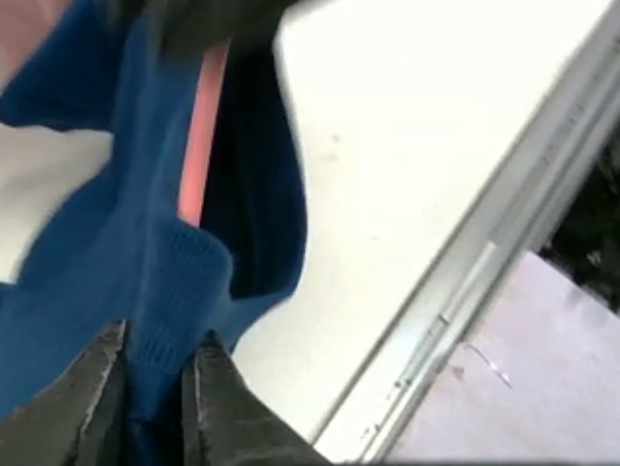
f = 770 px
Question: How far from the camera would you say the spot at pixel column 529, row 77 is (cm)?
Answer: 65.0 cm

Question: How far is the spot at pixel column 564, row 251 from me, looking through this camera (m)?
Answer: 0.584 m

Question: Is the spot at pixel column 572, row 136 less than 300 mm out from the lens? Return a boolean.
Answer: false

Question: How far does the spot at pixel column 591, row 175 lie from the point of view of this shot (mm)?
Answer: 621 mm

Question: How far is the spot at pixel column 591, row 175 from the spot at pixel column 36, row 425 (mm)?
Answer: 589 mm

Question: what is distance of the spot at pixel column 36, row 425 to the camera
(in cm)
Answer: 8.9 cm

